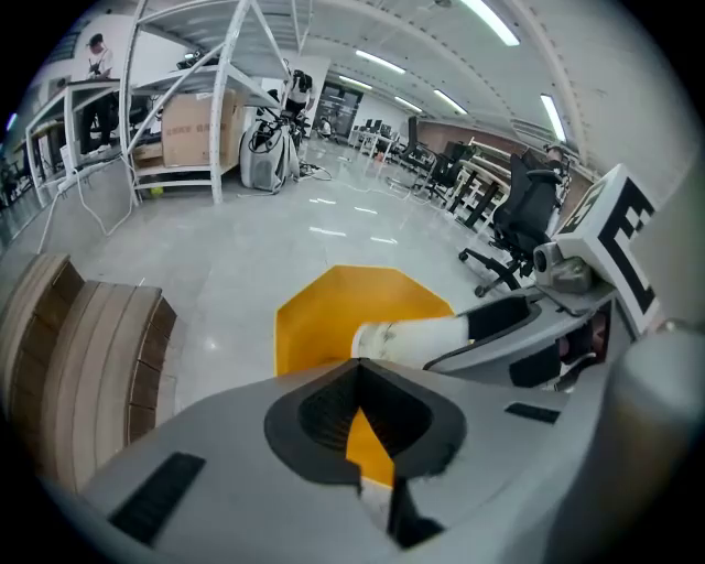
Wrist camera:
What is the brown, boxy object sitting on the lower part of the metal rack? It is a cardboard box.
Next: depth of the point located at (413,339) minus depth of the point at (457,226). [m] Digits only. -1.753
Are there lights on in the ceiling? Yes, they are on.
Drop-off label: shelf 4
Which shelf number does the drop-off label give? Shelf 4
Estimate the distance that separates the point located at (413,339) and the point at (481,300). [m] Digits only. 1.009
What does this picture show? A fisheye view past a grey gripper into a large indoor workspace with a shiny floor, shelving, desks and office chairs.
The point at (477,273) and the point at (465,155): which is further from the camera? point at (465,155)
